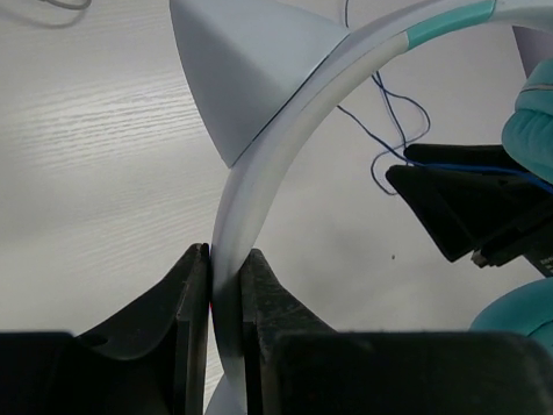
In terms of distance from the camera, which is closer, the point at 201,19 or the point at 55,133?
the point at 201,19

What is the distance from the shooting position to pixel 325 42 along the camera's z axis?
11.9cm

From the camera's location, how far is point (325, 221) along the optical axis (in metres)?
0.51

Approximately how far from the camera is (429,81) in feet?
2.03

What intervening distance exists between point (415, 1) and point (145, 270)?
0.50m

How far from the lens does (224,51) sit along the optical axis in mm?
117

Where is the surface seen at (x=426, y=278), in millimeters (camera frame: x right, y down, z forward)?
(187, 88, 581)

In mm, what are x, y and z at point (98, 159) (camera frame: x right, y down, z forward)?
(-158, -42, 392)

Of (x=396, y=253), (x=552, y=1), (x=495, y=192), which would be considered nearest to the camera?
(x=552, y=1)

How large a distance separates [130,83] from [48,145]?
0.314 feet

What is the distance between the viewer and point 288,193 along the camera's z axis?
49.0 cm

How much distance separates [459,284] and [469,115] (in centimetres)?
23.6

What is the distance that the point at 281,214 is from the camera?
1.585 feet

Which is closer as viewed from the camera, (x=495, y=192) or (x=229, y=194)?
(x=229, y=194)

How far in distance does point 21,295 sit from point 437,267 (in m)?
0.48

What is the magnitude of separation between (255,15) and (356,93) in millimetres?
453

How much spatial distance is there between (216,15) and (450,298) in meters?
0.56

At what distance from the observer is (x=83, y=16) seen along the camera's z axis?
1.300ft

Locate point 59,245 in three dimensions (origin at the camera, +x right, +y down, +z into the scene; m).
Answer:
(-0.182, 0.032, 0.369)

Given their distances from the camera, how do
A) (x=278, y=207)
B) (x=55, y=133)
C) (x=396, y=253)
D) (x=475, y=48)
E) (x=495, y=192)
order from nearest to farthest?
1. (x=495, y=192)
2. (x=55, y=133)
3. (x=278, y=207)
4. (x=396, y=253)
5. (x=475, y=48)

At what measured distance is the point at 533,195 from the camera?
0.29 m

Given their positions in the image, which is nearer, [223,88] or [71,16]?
[223,88]

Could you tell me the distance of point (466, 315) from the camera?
0.61 meters
